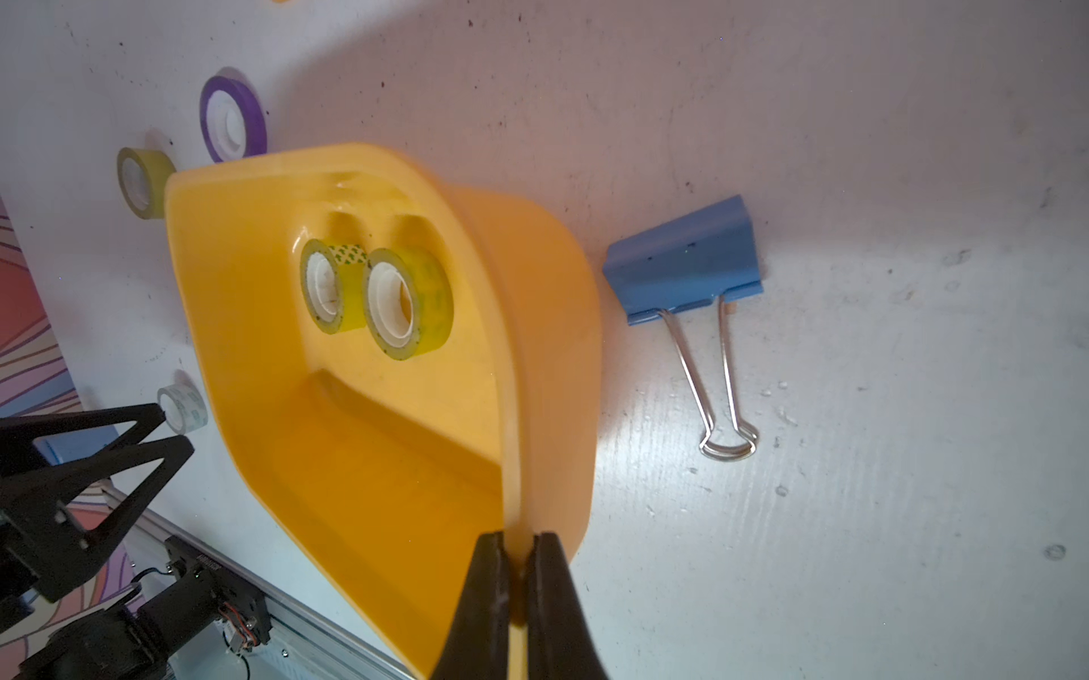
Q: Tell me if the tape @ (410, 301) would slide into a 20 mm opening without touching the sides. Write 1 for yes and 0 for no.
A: 0
